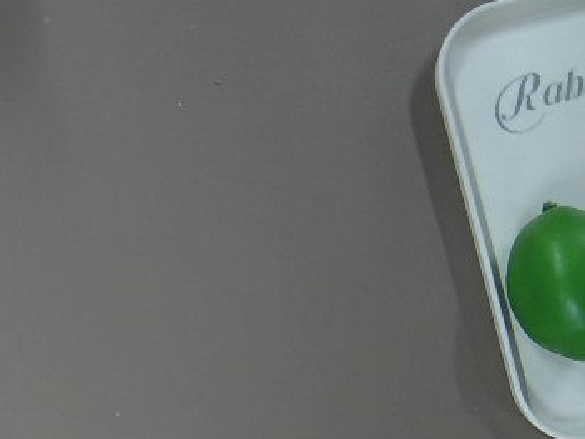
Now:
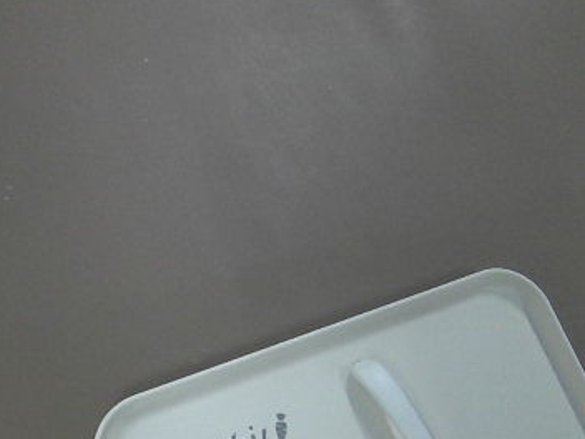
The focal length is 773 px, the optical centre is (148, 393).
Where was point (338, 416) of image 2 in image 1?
out of view
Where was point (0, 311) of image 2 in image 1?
out of view
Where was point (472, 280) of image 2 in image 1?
out of view
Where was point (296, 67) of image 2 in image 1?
out of view
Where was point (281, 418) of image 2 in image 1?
out of view
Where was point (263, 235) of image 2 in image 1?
out of view
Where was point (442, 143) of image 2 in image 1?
out of view
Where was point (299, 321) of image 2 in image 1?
out of view
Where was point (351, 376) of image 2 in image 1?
out of view
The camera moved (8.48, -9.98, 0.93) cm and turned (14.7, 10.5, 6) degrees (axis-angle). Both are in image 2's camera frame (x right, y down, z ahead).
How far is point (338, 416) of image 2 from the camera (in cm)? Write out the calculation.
Same point in image 1: out of view, so can't triangulate
Estimated depth ≈ 45.6 cm
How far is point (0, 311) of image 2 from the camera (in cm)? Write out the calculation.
Same point in image 1: out of view, so can't triangulate
Estimated depth ≈ 43.7 cm
